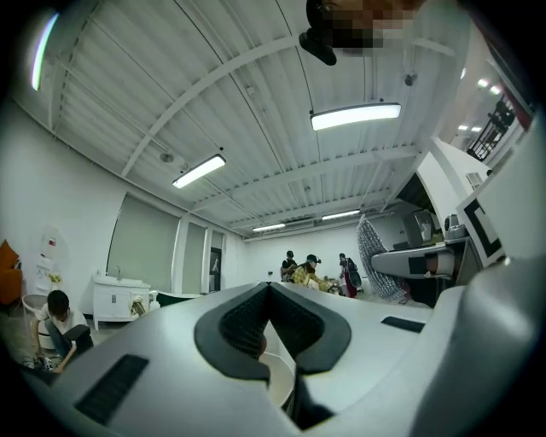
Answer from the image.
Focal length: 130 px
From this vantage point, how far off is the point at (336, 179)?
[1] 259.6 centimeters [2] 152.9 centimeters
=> [1] 259.6 centimeters
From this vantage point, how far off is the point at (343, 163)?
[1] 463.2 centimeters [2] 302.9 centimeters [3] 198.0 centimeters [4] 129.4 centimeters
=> [3] 198.0 centimeters
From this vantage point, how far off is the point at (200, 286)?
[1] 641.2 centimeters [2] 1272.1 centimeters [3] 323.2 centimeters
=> [3] 323.2 centimeters
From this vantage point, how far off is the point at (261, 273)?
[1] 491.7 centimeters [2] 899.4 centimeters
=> [1] 491.7 centimeters
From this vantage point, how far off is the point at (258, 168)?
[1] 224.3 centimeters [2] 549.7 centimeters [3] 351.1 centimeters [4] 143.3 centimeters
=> [1] 224.3 centimeters
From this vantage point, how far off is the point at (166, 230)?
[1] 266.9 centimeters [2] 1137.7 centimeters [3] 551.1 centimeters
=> [1] 266.9 centimeters
